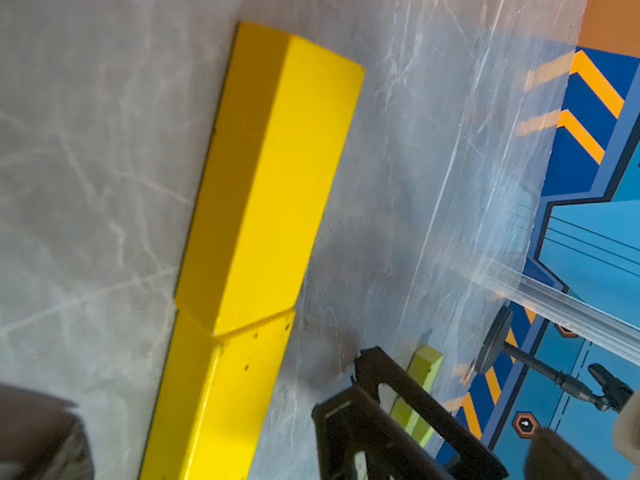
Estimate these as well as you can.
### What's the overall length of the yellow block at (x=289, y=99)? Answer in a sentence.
The real-world length of the yellow block at (x=289, y=99) comes to approximately 59 mm.

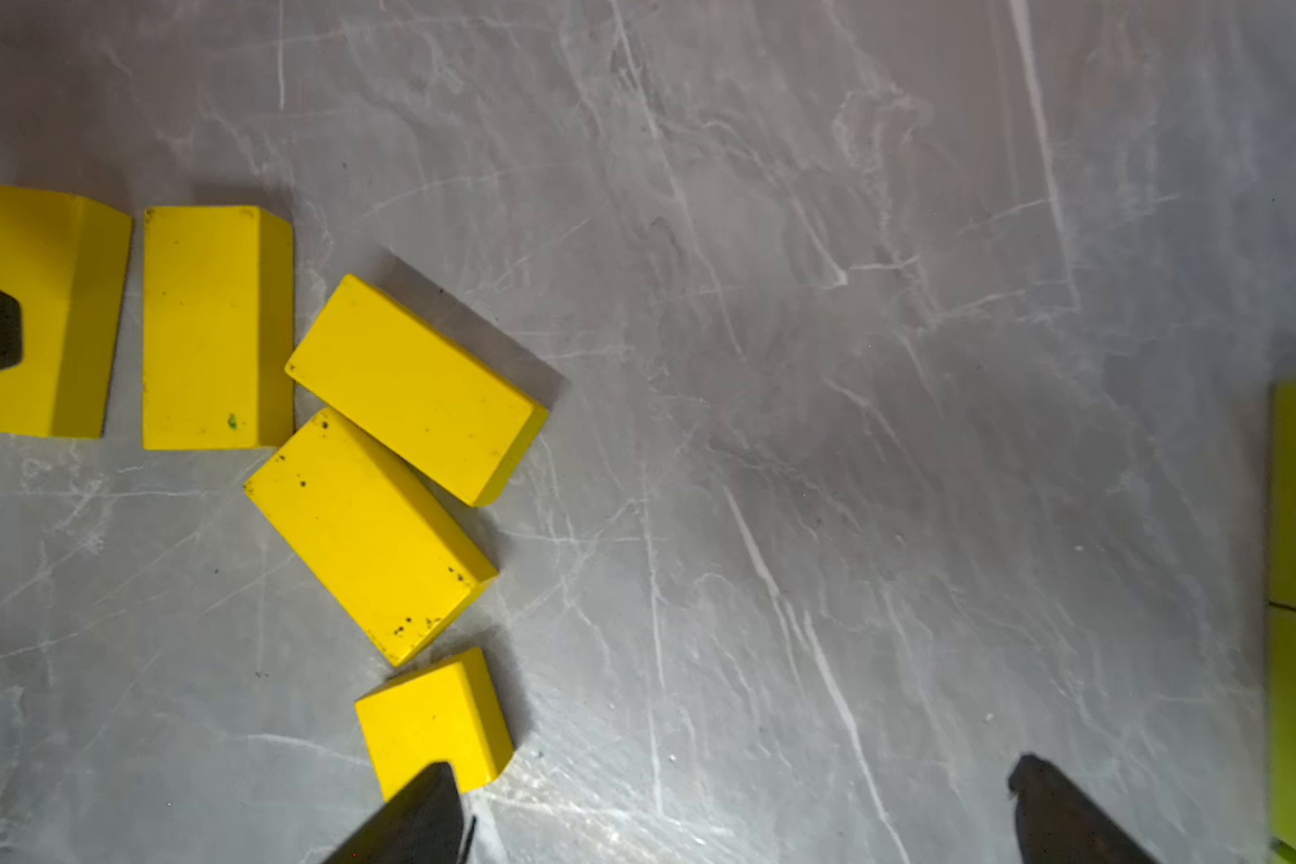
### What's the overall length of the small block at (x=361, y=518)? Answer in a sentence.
The real-world length of the small block at (x=361, y=518) comes to approximately 62 mm.

